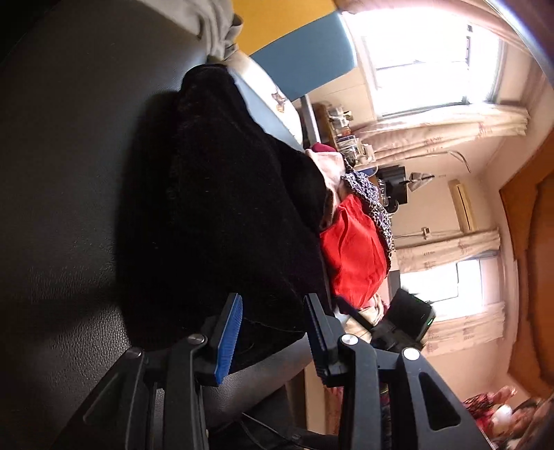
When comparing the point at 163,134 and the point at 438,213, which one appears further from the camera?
the point at 438,213

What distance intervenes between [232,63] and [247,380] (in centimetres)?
82.0

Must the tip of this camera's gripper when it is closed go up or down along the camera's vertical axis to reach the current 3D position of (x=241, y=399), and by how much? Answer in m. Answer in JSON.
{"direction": "down", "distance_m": 0.140}

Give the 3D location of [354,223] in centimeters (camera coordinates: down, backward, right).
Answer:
(-4.6, -53.3, 21.6)

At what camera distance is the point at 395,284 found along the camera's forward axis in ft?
9.208

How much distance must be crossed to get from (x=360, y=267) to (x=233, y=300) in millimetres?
541

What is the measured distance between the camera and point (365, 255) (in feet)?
1.858

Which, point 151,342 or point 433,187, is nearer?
point 151,342

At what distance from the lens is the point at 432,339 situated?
224.8cm

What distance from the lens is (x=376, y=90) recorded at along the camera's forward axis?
1.139m

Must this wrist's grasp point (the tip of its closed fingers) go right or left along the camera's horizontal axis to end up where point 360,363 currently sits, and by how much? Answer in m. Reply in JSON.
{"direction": "right", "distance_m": 0.031}

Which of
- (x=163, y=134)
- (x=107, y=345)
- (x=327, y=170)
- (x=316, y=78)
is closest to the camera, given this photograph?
(x=107, y=345)

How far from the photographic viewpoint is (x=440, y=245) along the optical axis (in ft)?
8.244

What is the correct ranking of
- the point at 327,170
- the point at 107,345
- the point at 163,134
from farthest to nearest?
the point at 327,170
the point at 163,134
the point at 107,345

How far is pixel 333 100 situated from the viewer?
1.234 meters

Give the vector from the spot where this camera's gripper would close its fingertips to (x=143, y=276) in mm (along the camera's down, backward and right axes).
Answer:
(-9, -5, -94)

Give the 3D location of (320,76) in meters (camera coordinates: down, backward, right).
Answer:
(-0.791, -0.787, 0.231)

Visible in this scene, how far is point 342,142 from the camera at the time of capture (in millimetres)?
1270

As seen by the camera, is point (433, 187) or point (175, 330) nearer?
point (175, 330)

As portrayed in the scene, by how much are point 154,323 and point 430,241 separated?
11.457 ft

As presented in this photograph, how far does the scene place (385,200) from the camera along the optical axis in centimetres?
234.2

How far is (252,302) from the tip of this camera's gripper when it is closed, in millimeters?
28

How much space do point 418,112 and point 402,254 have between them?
214.4 centimetres

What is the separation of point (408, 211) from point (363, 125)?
6.075 ft

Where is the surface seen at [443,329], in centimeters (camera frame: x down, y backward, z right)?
(130.3, -221.0, 253.1)

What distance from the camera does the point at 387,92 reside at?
1.157 m

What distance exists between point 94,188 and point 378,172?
2755mm
